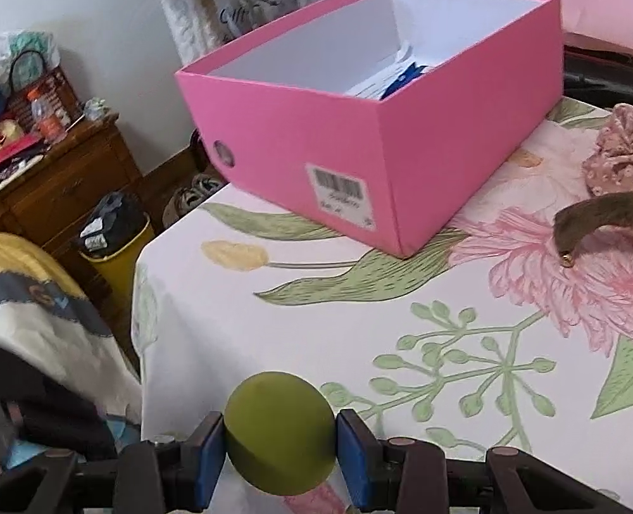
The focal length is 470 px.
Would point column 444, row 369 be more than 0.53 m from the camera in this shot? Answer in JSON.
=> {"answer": false}
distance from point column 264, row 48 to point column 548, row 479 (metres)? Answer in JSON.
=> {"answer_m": 0.399}
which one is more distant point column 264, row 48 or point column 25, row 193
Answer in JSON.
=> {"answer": "point column 25, row 193"}
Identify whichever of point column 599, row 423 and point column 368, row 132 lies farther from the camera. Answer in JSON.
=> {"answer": "point column 368, row 132"}
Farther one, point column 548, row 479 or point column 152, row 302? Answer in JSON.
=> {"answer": "point column 152, row 302"}
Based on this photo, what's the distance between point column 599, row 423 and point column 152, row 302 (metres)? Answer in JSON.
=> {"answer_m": 0.305}
